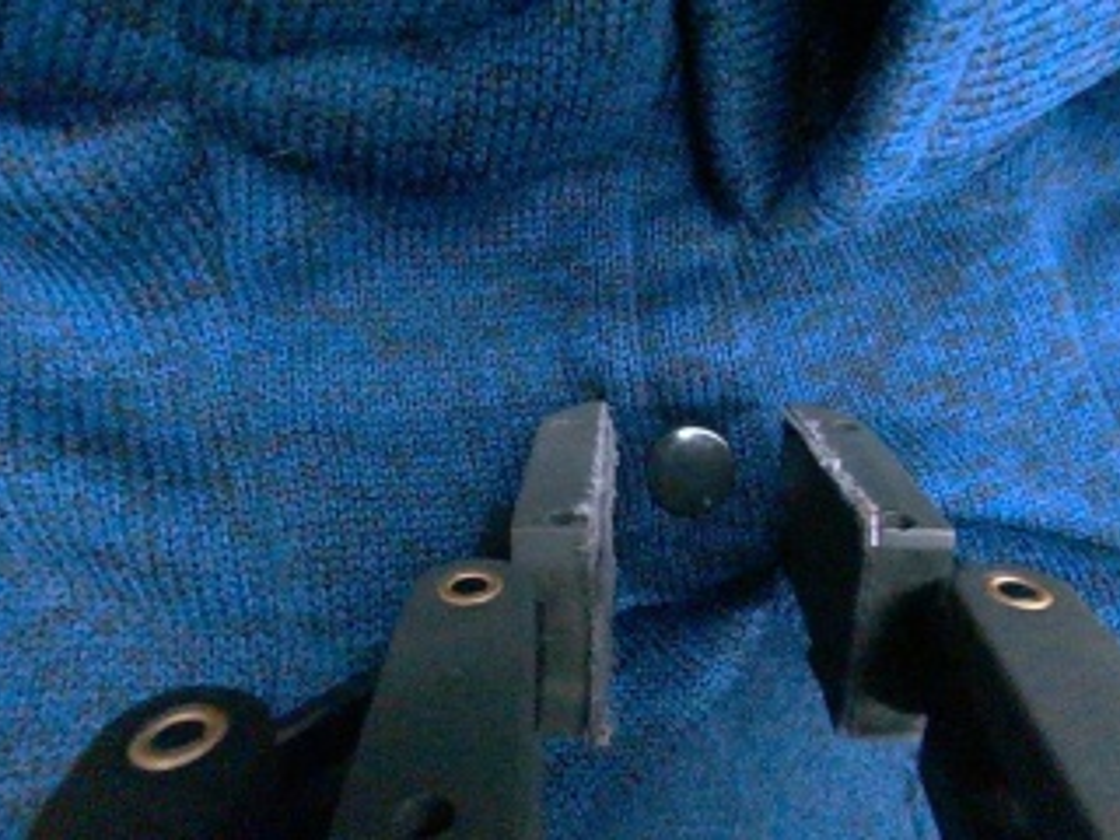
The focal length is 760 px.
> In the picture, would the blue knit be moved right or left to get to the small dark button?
Right.
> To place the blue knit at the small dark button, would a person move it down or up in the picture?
Down.
